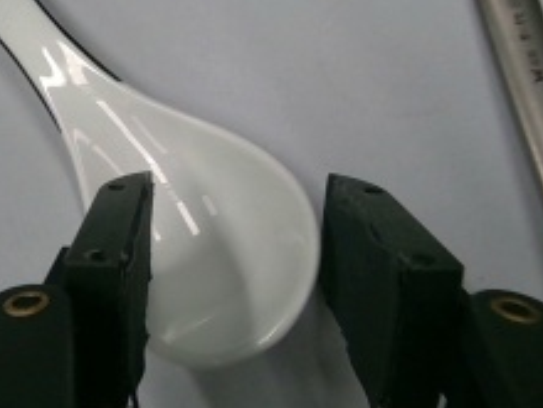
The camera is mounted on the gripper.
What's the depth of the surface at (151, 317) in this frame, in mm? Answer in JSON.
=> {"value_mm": 91}
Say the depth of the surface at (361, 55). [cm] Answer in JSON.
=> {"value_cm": 13.1}
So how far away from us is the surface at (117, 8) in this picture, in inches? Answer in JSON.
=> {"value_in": 5.5}
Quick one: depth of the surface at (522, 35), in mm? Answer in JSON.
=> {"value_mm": 127}
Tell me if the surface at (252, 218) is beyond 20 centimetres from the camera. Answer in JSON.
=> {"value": false}
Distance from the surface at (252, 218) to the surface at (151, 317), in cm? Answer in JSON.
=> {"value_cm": 2.4}
